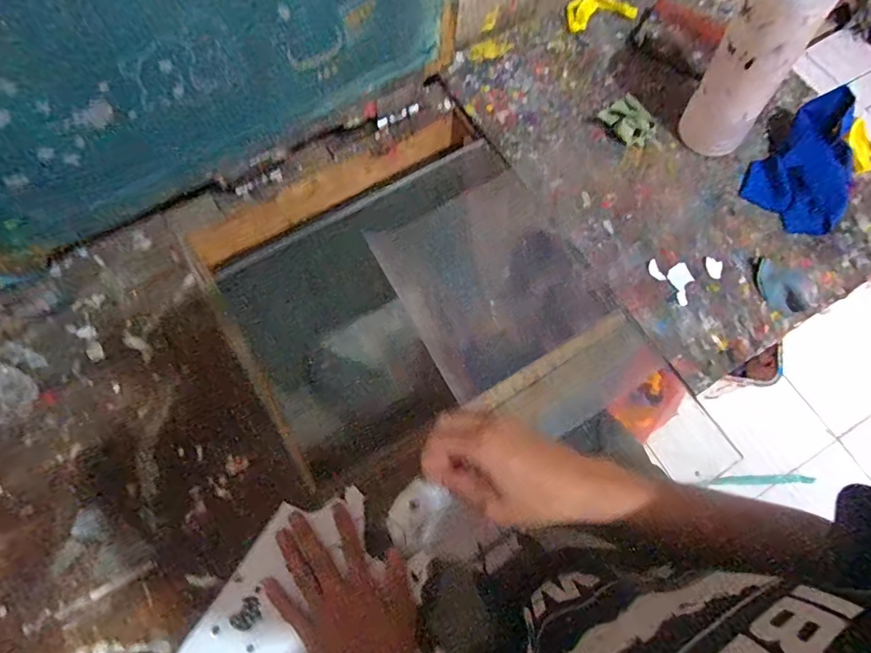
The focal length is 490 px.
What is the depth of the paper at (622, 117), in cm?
64.2
